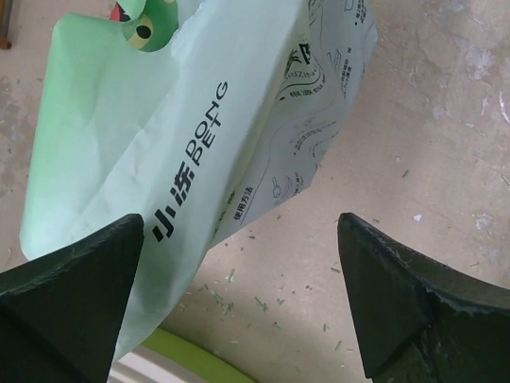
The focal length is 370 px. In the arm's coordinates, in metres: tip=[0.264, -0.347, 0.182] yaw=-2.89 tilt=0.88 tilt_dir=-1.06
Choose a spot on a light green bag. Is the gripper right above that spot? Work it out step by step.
Light green bag: pixel (193, 132)
Where the gripper would land: (277, 203)
Error right in the image ≈ -0.014 m
Error up in the image ≈ 0.035 m
Image right, in the arm's axes = (cos(yaw), sin(yaw)) = (cos(-2.89), sin(-2.89)) = (-0.969, -0.249)
Image up, in the arm's axes = (-sin(yaw), cos(yaw)) = (0.249, -0.969)
Move = error right × image right + error up × image up = -0.014 × (-0.969, -0.249) + 0.035 × (0.249, -0.969) = (0.022, -0.030) m
Goal = tip + move = (0.264, -0.347) + (0.022, -0.030) = (0.286, -0.377) m
Length of the move = √(0.022² + (-0.030)²) = 0.037 m
Lined up (within 0.02 m)? 0.037 ≥ 0.02, so no
